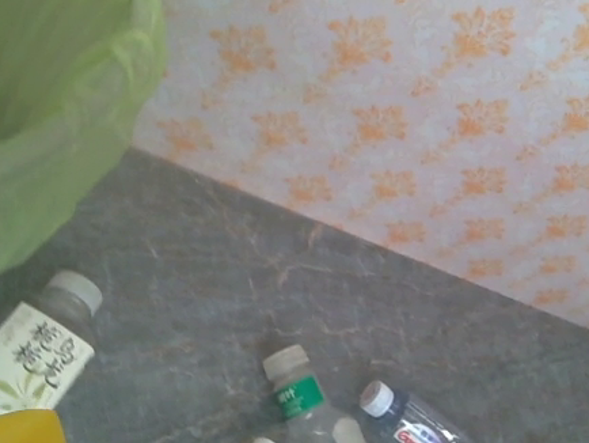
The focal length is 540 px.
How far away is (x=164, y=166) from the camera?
0.547 metres

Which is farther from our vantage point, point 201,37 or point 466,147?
point 466,147

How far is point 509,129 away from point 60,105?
0.419 meters

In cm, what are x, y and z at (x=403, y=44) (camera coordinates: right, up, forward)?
(8.8, 14.1, 42.6)

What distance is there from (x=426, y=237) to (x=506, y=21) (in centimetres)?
30.5

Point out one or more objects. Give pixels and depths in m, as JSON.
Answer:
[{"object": "purple-labelled bottle", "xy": [430, 432], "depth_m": 0.506}, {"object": "bin", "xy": [4, 114], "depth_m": 0.357}]

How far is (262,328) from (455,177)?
0.254 meters

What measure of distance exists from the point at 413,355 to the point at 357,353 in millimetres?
84

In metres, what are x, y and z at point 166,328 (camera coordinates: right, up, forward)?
(-0.112, -0.093, 0.471)

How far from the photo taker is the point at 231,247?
54.6 cm

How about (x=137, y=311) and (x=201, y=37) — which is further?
(x=137, y=311)

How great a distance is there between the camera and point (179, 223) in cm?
52.6

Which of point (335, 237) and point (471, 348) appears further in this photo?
point (471, 348)

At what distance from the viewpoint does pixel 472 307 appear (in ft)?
2.337

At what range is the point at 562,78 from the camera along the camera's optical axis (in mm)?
442

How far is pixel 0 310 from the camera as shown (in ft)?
1.341

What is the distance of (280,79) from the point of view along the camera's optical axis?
46.6 cm

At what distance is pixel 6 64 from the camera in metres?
0.328
